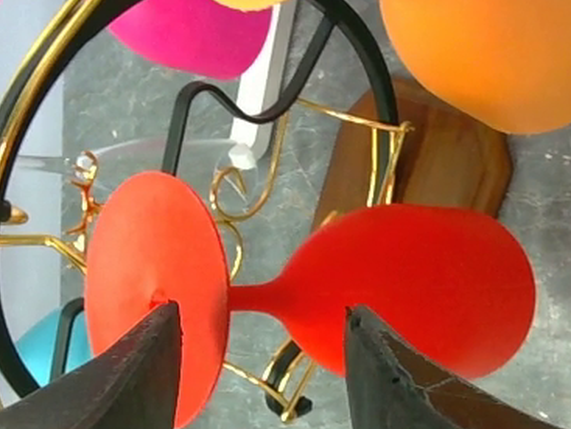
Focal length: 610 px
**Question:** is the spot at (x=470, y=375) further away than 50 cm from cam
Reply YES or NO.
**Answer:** NO

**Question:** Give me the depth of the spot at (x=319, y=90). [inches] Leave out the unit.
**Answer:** 19.3

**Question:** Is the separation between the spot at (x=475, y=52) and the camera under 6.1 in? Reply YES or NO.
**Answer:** NO

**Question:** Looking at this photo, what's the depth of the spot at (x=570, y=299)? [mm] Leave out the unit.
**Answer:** 349

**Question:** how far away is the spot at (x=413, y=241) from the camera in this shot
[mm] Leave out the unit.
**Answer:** 230

